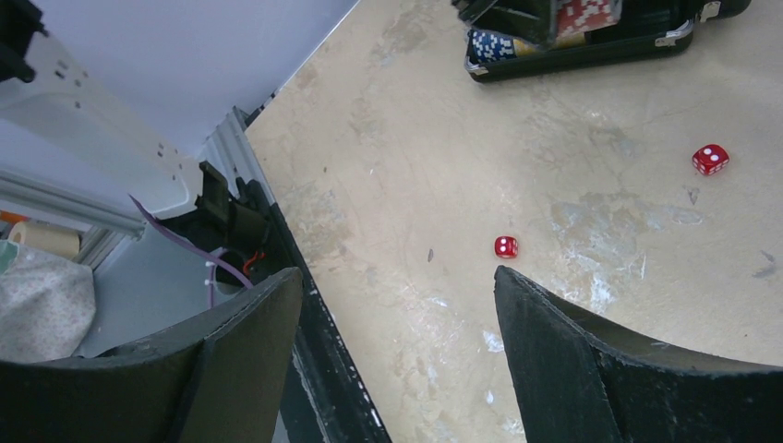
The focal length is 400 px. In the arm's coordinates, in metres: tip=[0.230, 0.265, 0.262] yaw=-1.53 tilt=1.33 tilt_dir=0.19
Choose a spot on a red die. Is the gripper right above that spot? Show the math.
Red die: at (710, 157)
Where the gripper would land: (546, 372)
Offset right in the picture ~ 0.154 m
Offset up in the picture ~ 0.144 m
Picture right, in the arm's axes = (cos(yaw), sin(yaw)) = (cos(-1.53), sin(-1.53)) = (0.041, -0.999)
Picture up, in the arm's axes = (-sin(yaw), cos(yaw)) = (0.999, 0.041)
Move = offset right * picture right + offset up * picture up = 0.154 * (0.041, -0.999) + 0.144 * (0.999, 0.041) = (0.150, -0.148) m
Target = tip + move = (0.230, 0.265) + (0.150, -0.148) = (0.380, 0.117) m
Length of the move = sqrt(0.150**2 + (-0.148)**2) = 0.211 m
Lined up (within 0.02 m)? 0.211 >= 0.02, so no
